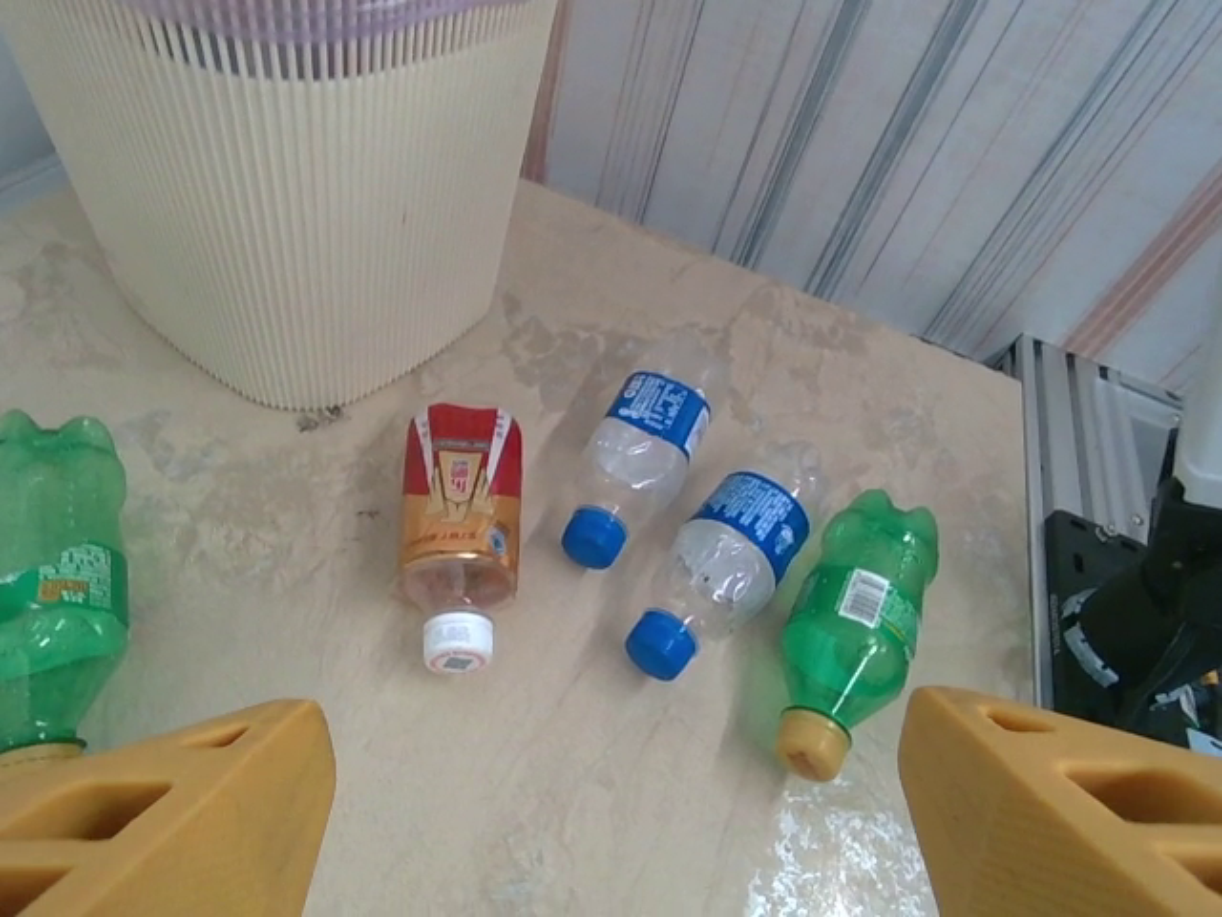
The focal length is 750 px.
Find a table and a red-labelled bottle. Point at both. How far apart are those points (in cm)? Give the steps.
Table: at (573, 784), depth ≈ 33.0 cm
Red-labelled bottle: at (459, 507), depth ≈ 34.2 cm
Difference in the image plane ≈ 13.3 cm
Depth difference = 34.2 - 33.0 = 1.2 cm
Distance = √(difference in the image plane² + depth difference²) = √(13.3² + 1.2²) = 13.4 cm
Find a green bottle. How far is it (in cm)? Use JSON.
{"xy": [856, 612], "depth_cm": 34.8}
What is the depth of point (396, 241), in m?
0.364
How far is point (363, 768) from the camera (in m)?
0.315
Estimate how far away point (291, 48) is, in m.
0.265
